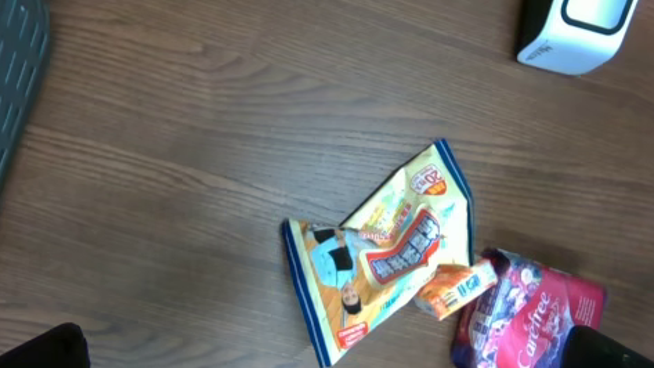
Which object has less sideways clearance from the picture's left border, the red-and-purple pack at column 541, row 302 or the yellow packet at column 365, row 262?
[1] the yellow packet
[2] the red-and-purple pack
1
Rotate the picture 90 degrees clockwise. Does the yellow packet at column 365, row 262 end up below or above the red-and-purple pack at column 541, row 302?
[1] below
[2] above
2
